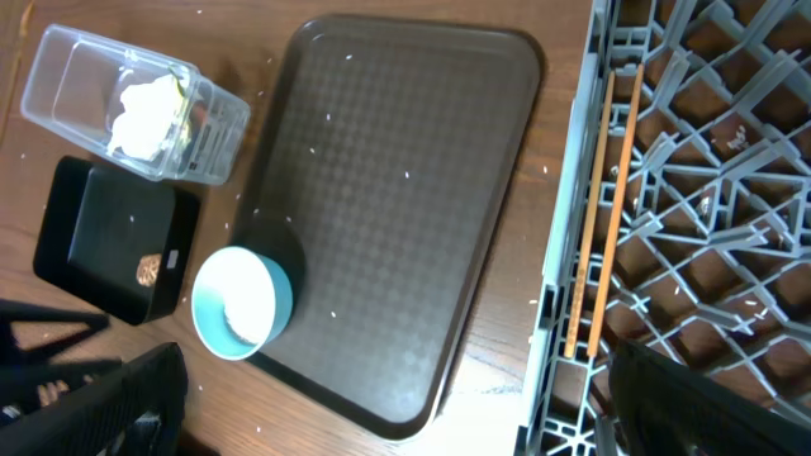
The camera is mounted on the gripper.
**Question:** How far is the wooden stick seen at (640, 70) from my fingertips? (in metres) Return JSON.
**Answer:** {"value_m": 0.346}

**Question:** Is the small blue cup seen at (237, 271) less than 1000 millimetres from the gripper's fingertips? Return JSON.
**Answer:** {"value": true}

